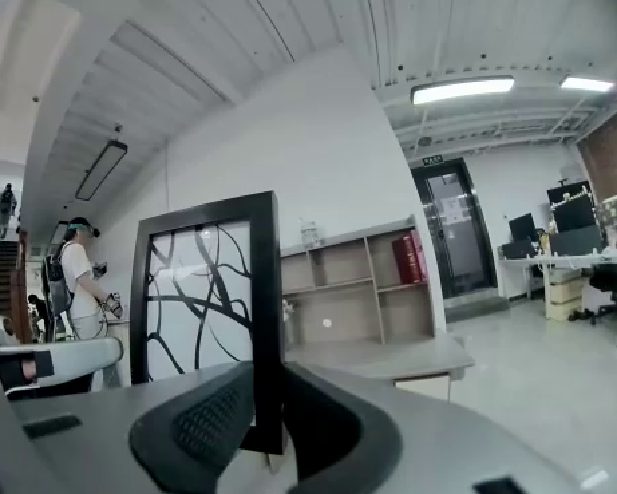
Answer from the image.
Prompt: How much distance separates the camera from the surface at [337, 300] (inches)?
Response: Close to 46 inches.

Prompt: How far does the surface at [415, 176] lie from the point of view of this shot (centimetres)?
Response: Around 314 centimetres.

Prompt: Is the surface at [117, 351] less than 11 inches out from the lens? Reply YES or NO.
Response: YES

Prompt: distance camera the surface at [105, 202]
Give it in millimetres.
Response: It's roughly 2249 millimetres from the lens.

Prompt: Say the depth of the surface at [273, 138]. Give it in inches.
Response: 55 inches or so.

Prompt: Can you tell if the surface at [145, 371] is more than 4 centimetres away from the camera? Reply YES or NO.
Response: YES

